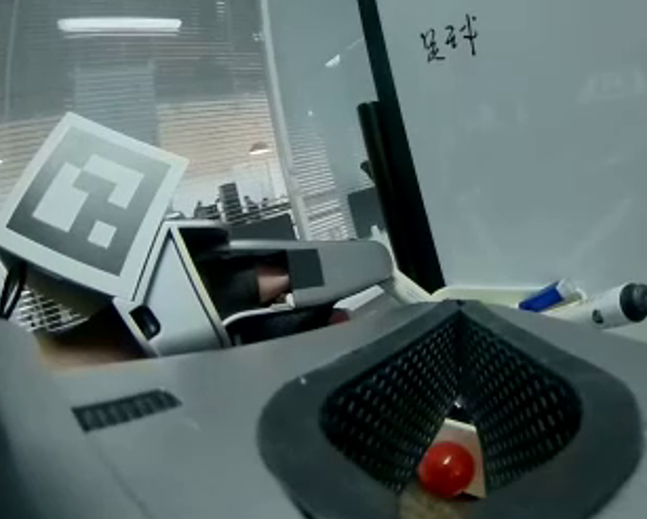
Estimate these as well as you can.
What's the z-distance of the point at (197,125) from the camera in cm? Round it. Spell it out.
one hundred twenty-five centimetres
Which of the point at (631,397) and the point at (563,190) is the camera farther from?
the point at (563,190)
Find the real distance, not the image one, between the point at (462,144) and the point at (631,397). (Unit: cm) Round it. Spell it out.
nineteen centimetres
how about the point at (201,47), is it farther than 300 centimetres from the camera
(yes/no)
no
